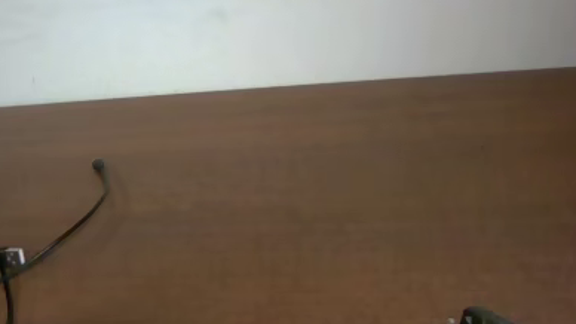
From where the picture was taken, the surface at (420, 0) is about 577 mm away.
The distance between the lens and the surface at (324, 278) is 338 mm.
The distance from the camera to the surface at (535, 323) is 303 mm.
Going straight from the surface at (134, 40) to the surface at (324, 278) covers 407 mm.
In this image, the depth of the surface at (134, 40) is roughly 589 mm.
Straight-line distance, the surface at (175, 85) to the surface at (348, 21): 232 mm.
The distance between the lens and the surface at (175, 85) is 623 mm.
